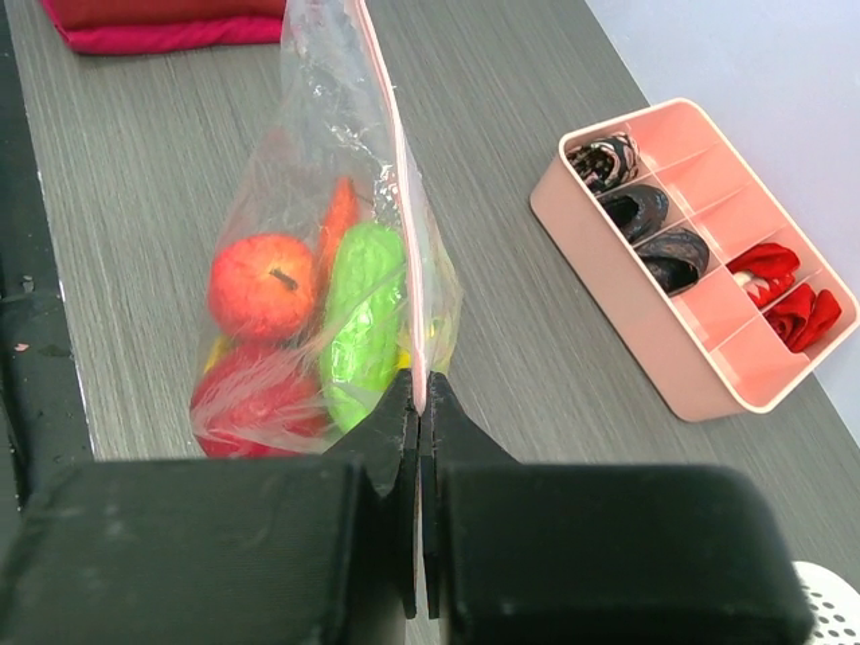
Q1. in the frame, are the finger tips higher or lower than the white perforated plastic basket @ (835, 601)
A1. Higher

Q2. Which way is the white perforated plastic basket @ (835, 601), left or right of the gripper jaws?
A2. Right

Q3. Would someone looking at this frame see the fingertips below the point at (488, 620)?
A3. No

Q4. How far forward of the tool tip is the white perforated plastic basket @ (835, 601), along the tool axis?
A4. 11 mm

